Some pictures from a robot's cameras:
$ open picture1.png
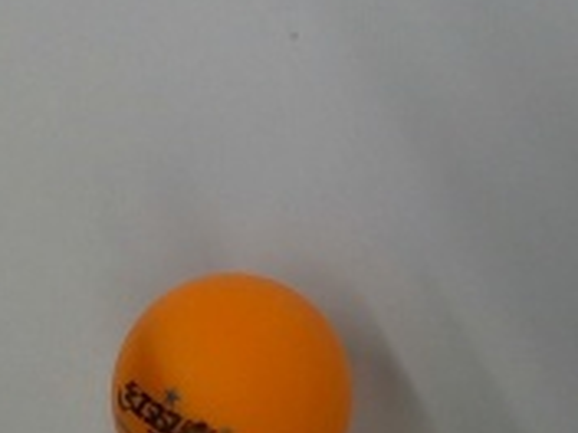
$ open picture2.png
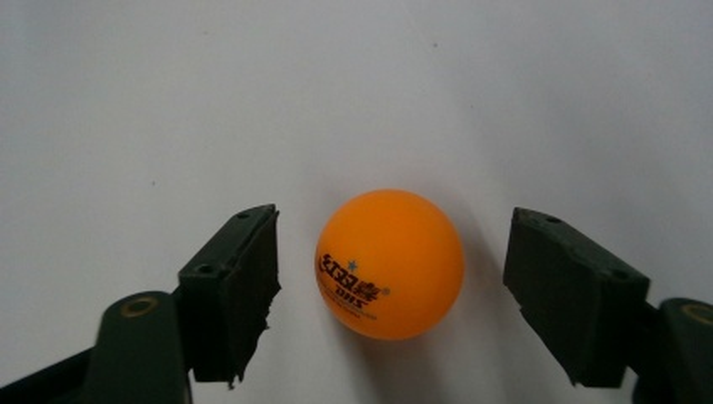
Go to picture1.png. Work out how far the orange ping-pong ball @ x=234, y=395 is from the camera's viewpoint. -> 4.1 inches.
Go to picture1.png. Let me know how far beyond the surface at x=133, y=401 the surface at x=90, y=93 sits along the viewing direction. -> 2.5 inches behind.
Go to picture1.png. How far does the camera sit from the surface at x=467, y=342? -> The surface at x=467, y=342 sits about 5.6 inches away.
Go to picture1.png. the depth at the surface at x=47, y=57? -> Estimated at 7.0 inches.
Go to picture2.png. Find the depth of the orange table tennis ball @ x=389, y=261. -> The camera is 3.3 inches from the orange table tennis ball @ x=389, y=261.
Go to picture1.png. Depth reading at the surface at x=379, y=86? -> The depth is 6.5 inches.
